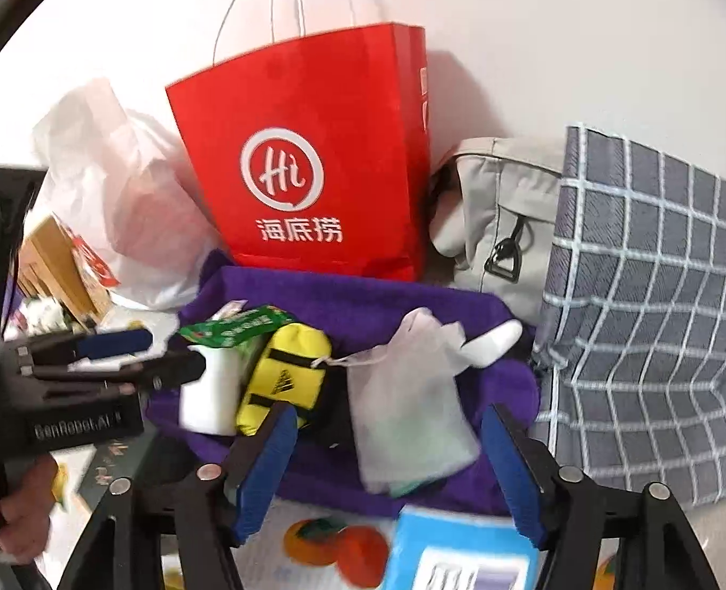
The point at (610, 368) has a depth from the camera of 22.5 cm.
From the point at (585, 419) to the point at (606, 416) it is 2.5 cm.
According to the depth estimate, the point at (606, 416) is 21.0 cm from the camera.
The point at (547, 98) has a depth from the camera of 26.5 cm.
